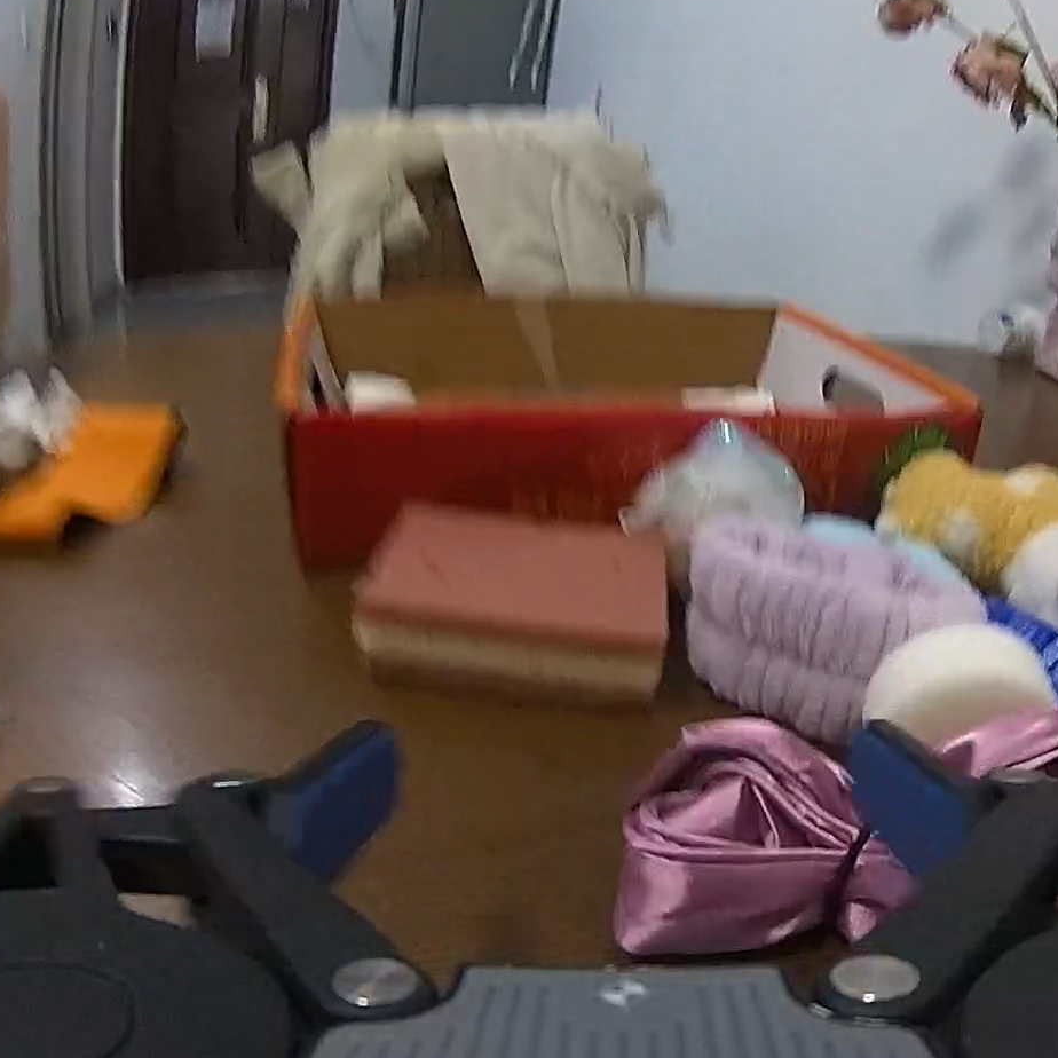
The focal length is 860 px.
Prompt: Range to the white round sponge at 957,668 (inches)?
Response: roughly 8.6 in

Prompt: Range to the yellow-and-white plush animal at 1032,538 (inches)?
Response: roughly 13.1 in

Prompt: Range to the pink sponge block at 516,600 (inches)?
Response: roughly 10.5 in

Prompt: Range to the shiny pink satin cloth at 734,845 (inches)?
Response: roughly 7.2 in

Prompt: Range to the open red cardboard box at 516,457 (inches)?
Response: roughly 12.8 in

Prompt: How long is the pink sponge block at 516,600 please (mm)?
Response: roughly 101 mm

